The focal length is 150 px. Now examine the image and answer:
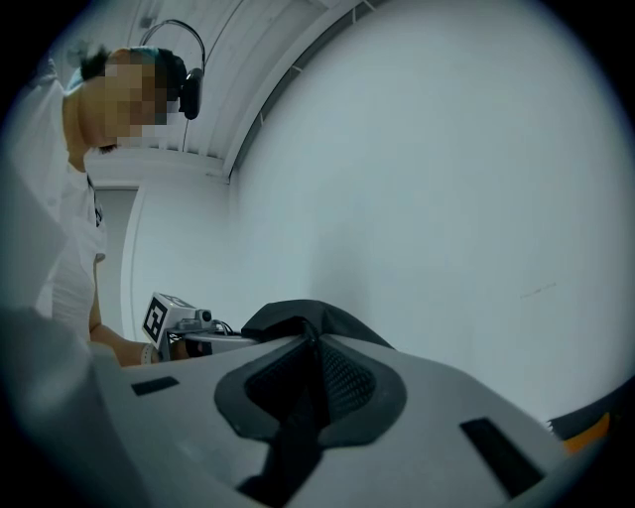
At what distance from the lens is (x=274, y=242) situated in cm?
80.4

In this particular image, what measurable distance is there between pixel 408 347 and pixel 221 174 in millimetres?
2029

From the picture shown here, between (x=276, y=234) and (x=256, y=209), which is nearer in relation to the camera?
(x=276, y=234)

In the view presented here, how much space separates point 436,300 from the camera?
0.280 metres

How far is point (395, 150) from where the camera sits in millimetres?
341

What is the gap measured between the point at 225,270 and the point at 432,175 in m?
1.440

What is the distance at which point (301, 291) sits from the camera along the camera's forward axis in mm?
628

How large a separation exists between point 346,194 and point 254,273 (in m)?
0.804

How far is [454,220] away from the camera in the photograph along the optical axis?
0.253 metres

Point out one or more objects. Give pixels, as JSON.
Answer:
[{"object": "black fabric", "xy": [297, 318]}]

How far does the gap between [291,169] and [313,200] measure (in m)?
0.286

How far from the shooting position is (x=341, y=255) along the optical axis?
1.586 ft

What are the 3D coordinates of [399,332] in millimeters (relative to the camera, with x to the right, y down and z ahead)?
(210, 199, 336)

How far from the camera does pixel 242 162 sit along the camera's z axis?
133.3 cm

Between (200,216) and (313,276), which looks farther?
(200,216)

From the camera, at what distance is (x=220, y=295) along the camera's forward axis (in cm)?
110.2

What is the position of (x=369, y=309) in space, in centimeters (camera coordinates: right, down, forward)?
(14.8, 15.2, 40.5)

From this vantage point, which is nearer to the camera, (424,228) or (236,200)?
(424,228)
